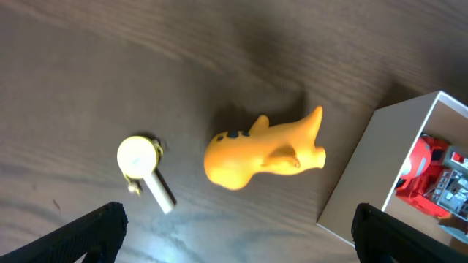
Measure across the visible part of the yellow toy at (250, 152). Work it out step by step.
Actual size ≈ 13.1 cm
Edge pixels: (204, 164), (316, 135)
Size in the image = √((316 − 204)² + (164 − 135)²) = 116 px
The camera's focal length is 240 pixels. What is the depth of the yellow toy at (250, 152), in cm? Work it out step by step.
Depth = focal length × actual size / size in the image = 240 × 13.1 / 116 = 27.1 cm
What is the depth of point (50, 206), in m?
0.28
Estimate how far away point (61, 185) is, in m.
0.29
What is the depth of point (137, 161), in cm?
28.8
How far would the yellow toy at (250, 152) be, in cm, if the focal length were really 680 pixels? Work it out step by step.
Depth = focal length × actual size / size in the image = 680 × 13.1 / 116 = 76.8 cm
